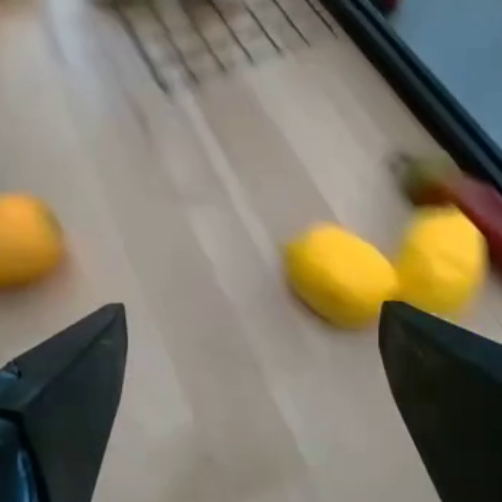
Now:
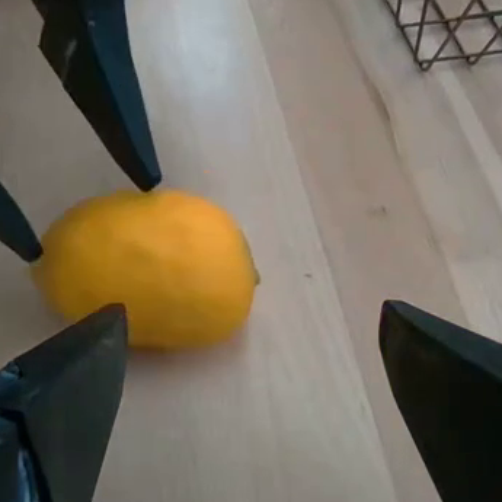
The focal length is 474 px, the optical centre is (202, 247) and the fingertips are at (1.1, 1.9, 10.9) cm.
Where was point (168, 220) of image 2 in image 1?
out of view
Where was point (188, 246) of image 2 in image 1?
[13, 225]
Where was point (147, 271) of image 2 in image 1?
out of view
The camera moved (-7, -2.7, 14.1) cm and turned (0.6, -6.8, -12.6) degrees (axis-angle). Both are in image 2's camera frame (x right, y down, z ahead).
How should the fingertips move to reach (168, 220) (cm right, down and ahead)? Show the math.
Same point in image 1: out of view, so can't triangulate
Depth by eye ≈ 15.2 cm
Right of the camera = (x - centre x) · depth / focal length = (168 - 202) · 15.2 / 474 = -1.1 cm
Down from the camera = (y - centre y) · depth / focal length = (220 - 247) · 15.2 / 474 = -0.9 cm
Offset = (right, down, depth) - fingertips = (-1.1, -0.9, 15.2) - (1.1, 1.9, 10.9) = (-2.2, -2.8, 4.3) cm
Between the fingers? no
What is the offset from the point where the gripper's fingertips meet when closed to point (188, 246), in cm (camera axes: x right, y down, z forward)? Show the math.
Same point in image 1: (13, 225)
Lens distortion: small
With the camera's turn undone = (13, 225) rotated by (-0.6, 6.8, 12.6) degrees = (84, 198)
Shift in x = 84 - 188 = -104 px
Pixels from centre = 84 - 202 = -118 px
Depth = (focal length · move right - pixels from centre · move ahead) / shift = (474 · (-7) - (-118) · 14.1) / (-104) = (-3318 - (-1663.8)) / (-104) = -1654.2 / (-104) = 15.9 cm
Right of the camera = (x - centre x) · depth / focal length = (188 - 202) · 15.9 / 474 = -0.5 cm
Down from the camera = (y - centre y) · depth / focal length = (246 - 247) · 15.9 / 474 = 0.0 cm
Offset = (right, down, depth) - fingertips = (-0.5, 0.0, 15.9) - (1.1, 1.9, 10.9) = (-1.6, -1.9, 5.0) cm
Between the fingers? no
